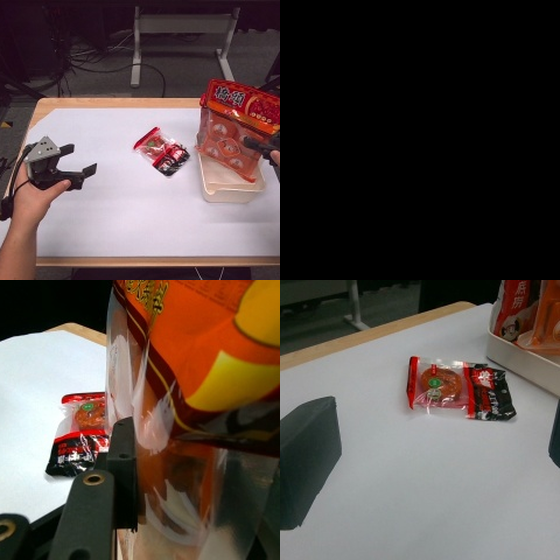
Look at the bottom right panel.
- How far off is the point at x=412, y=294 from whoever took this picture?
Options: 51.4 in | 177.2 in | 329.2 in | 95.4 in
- 95.4 in
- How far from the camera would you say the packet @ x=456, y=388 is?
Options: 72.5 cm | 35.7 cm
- 35.7 cm
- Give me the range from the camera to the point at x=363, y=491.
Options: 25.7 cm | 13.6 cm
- 25.7 cm
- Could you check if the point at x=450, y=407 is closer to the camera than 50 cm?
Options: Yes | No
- Yes
